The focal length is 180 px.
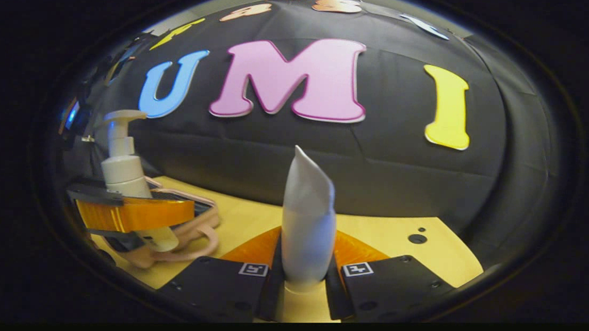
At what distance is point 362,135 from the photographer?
1.112ft

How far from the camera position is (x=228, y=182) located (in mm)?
480

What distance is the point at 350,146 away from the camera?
1.161 ft

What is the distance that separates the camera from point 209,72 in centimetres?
36.7

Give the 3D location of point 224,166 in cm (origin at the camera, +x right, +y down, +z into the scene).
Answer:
(-19.7, 0.3, 44.7)

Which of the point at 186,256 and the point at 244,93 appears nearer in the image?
the point at 186,256

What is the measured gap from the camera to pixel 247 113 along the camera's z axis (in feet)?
1.22

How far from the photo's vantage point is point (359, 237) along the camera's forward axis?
0.34 meters

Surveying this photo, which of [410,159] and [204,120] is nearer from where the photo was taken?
[410,159]

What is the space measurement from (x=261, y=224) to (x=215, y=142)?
0.27 meters

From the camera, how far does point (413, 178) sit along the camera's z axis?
34.7cm

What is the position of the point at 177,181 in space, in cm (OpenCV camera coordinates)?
(-47.3, 7.4, 55.6)

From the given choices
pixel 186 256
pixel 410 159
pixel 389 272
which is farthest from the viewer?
pixel 410 159

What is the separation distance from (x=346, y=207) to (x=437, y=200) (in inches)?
11.31

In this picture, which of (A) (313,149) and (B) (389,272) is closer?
(B) (389,272)

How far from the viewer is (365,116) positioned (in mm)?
325

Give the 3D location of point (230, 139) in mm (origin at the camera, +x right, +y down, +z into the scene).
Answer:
(-162, -75, 403)

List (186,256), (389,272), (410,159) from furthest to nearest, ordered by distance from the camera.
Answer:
(410,159) → (186,256) → (389,272)

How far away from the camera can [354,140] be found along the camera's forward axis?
34.6 centimetres

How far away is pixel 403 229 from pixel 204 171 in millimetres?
613

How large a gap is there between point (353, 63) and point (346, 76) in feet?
0.16

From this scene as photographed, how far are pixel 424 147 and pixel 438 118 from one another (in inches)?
3.76

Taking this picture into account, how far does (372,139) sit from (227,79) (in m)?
0.40
